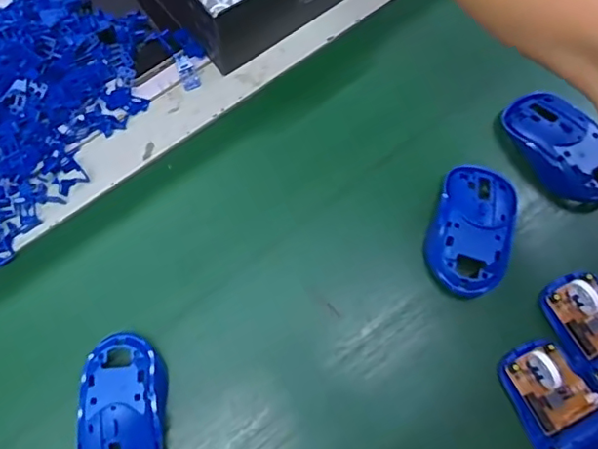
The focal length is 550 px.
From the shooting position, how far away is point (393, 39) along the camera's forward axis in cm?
53.7

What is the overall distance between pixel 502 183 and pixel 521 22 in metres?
0.154

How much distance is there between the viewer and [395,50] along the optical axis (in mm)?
542

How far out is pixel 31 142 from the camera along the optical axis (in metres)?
0.450

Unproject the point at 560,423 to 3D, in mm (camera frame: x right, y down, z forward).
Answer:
(178, 133, 410)

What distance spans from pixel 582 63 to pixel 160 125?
32.8 cm

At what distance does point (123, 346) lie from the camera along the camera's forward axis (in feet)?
1.332

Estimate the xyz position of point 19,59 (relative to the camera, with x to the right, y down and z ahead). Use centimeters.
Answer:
(-24.0, -14.2, 44.1)

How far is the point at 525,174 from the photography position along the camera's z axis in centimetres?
48.2

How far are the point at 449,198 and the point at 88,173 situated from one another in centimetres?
30.3

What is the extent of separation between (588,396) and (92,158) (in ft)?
1.389

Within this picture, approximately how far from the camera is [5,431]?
23.78 inches

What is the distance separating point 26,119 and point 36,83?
3.3 cm

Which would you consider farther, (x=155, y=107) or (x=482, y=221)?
(x=155, y=107)

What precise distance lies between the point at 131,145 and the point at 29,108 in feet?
0.302

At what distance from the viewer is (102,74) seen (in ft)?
1.553

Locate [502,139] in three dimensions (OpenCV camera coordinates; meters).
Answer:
(0.175, -0.076, 0.482)

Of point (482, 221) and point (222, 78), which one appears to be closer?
point (482, 221)

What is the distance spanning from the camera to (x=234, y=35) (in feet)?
1.653

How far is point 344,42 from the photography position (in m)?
0.557
